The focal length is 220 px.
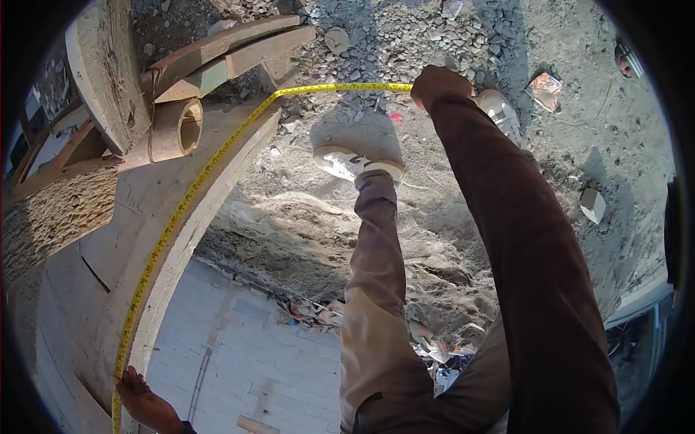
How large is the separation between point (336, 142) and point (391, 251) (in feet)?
1.26

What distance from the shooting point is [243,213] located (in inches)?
44.97

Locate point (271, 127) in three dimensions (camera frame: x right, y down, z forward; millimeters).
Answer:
(-212, -316, 589)

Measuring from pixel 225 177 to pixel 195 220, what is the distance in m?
0.13

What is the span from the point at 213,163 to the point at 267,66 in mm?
360

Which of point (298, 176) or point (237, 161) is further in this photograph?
point (298, 176)

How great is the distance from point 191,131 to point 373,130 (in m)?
0.53

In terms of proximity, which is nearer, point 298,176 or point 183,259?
point 183,259

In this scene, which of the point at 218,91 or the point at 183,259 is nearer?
the point at 183,259

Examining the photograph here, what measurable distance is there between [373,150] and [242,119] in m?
0.41

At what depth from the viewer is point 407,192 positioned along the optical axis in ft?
2.35

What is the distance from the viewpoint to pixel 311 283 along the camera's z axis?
5.896 ft

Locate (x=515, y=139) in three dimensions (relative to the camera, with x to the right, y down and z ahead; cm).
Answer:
(43.1, -23.5, 39.5)

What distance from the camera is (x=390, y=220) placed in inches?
22.13

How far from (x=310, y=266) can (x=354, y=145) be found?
46.67 inches

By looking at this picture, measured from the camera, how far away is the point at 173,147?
157 mm

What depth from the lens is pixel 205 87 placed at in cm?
19.3

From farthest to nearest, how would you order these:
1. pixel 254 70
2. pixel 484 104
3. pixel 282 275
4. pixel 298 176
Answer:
pixel 282 275
pixel 298 176
pixel 254 70
pixel 484 104

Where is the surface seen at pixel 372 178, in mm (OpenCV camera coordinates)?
(79, -144, 570)

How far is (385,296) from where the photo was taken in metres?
0.45

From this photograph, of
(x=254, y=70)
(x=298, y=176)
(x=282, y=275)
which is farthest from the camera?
(x=282, y=275)

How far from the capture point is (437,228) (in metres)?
0.75

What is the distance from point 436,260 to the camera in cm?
90.2
